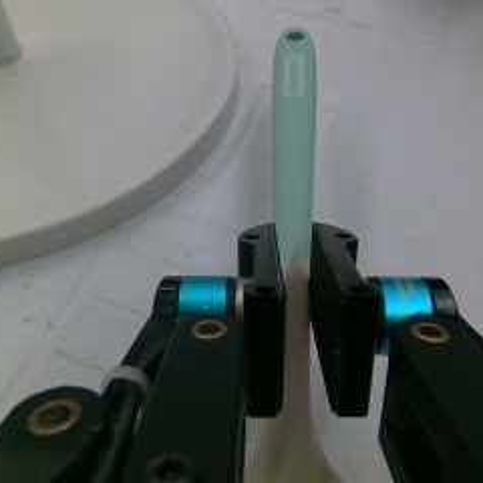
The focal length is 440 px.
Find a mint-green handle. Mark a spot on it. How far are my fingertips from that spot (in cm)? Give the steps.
Where the fingertips would meet: pixel (289, 270), depth: about 11.4 cm
Mint-green handle: pixel (288, 164), depth: about 11.4 cm
Ahead = object depth - fingertip depth = 11.4 - 11.4 = 0.0 cm
Right of the fingertips: about 0.0 cm
Down from the fingertips: about -2.8 cm
Total distance = sqrt(ahead^2 + right^2 + down^2) = sqrt(0.0^2 + 0.0^2 + (-2.8)^2) = 2.8 cm
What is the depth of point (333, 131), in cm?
18.8
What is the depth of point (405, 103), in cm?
20.3
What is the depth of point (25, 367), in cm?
12.3
